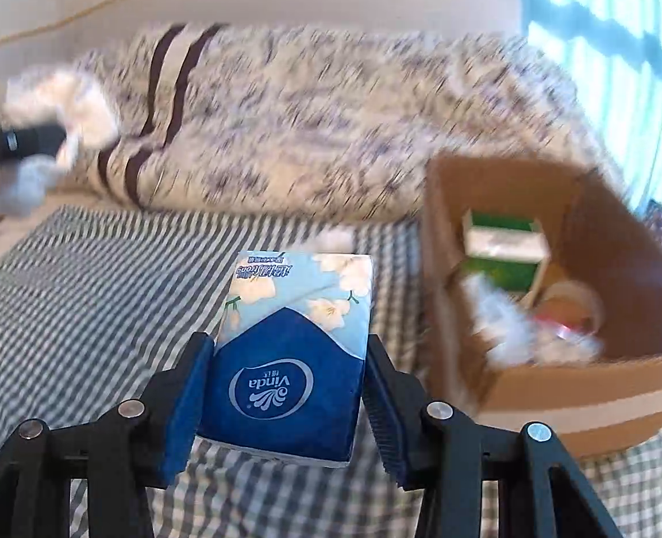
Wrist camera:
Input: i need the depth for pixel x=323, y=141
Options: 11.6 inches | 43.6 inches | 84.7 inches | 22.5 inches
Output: 22.5 inches
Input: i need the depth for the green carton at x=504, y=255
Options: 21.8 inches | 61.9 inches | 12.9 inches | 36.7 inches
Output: 12.9 inches
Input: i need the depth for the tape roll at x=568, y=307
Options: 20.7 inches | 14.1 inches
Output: 14.1 inches
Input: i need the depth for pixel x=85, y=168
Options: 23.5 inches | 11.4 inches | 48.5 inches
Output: 23.5 inches
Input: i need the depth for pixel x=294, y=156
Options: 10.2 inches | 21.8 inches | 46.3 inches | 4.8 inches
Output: 21.8 inches
